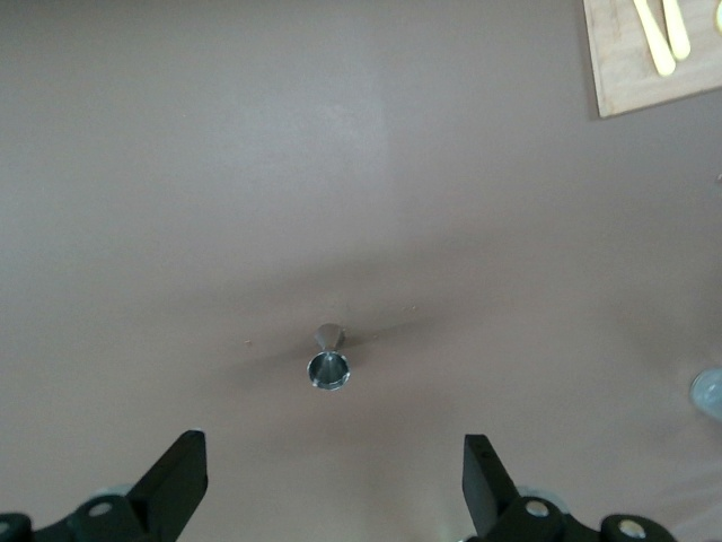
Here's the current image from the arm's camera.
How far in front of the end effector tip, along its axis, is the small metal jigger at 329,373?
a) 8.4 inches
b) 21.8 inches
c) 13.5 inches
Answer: c
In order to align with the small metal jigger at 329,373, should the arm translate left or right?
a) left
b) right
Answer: a
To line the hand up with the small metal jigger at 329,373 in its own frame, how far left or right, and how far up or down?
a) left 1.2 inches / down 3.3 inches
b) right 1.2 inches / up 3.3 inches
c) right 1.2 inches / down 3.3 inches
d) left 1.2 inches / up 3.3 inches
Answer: a
